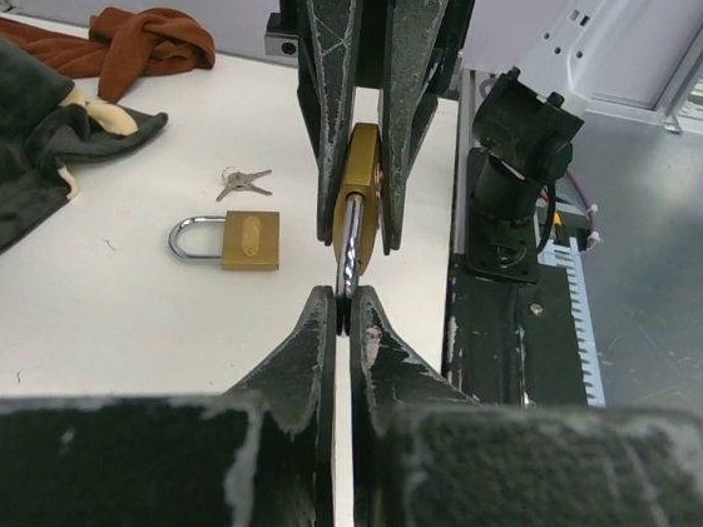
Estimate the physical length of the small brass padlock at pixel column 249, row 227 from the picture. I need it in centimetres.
10

